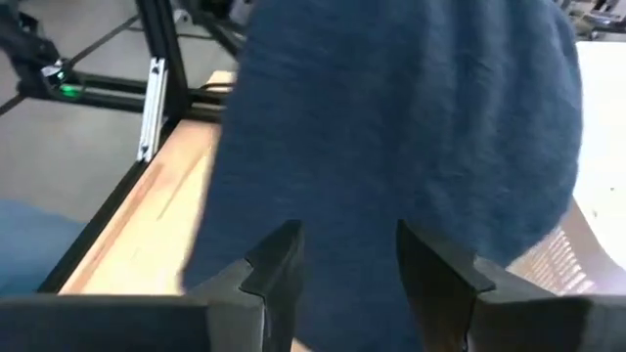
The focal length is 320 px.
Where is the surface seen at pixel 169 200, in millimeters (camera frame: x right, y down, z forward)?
(-193, 30, 418)

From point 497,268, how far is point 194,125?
20.96 inches

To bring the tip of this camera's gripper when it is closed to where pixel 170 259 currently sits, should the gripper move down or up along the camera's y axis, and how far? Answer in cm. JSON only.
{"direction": "down", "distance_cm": 7.5}

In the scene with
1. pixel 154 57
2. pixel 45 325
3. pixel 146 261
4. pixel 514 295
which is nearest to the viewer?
pixel 45 325

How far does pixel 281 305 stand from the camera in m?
0.079

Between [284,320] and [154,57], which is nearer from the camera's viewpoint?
[284,320]

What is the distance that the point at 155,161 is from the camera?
0.465 meters

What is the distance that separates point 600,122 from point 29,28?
2.545ft

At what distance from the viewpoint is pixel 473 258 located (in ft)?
0.241

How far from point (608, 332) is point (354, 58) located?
0.335ft

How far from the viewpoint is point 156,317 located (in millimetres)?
34

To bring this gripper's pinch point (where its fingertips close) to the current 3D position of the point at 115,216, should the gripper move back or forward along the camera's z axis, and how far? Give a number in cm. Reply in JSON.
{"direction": "forward", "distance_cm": 28.5}

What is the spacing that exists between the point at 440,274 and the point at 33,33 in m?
0.650

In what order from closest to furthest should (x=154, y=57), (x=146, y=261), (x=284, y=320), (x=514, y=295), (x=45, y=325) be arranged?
1. (x=45, y=325)
2. (x=514, y=295)
3. (x=284, y=320)
4. (x=146, y=261)
5. (x=154, y=57)

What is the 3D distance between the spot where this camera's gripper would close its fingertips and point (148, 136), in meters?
0.445

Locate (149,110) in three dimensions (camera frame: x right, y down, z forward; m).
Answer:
(-0.245, -0.100, 0.463)

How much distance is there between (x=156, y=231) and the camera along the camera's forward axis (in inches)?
15.15

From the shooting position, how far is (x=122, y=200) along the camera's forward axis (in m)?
0.411

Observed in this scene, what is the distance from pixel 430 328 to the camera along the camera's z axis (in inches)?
3.22

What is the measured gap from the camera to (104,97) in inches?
21.23

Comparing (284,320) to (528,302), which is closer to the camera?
(528,302)

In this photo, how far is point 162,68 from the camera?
45.9 cm

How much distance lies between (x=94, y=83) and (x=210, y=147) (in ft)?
0.862

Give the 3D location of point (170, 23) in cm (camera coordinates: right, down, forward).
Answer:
(-19.9, -21.2, 43.1)

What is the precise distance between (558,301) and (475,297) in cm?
1.8

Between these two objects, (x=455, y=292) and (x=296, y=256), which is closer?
(x=455, y=292)

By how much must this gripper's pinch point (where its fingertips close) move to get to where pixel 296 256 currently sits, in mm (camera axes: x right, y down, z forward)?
(-16, 5, -16)
